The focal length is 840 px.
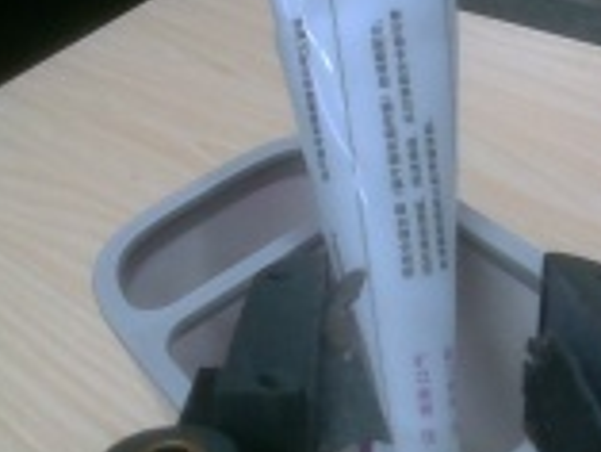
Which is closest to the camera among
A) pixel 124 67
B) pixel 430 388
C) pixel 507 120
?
pixel 430 388

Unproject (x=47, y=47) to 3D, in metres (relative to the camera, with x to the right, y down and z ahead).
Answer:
(-0.179, -0.127, 0.615)

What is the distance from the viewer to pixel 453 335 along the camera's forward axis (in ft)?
0.576

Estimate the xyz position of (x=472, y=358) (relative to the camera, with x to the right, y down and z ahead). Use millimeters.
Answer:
(40, 30, 188)

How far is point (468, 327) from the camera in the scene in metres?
0.188

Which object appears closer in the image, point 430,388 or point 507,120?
point 430,388

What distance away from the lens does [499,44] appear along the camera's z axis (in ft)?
1.474

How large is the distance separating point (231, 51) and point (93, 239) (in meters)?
0.161

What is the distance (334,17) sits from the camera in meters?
0.167

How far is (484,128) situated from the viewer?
0.396 metres

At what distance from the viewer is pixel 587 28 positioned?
1652 millimetres

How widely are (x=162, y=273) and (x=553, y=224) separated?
19.4cm

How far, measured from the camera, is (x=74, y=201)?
41.5 cm

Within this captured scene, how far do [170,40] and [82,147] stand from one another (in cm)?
10.8

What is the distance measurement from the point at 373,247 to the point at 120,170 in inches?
10.94

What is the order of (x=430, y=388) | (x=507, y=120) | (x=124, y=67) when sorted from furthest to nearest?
(x=124, y=67) → (x=507, y=120) → (x=430, y=388)

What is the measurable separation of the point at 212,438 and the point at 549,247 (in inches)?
11.04

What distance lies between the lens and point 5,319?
1.185 feet

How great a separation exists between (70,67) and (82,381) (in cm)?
25.5

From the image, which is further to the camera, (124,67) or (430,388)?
(124,67)

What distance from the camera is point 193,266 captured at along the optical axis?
8.18 inches

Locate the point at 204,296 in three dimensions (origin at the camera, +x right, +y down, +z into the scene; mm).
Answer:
(-21, 16, 186)
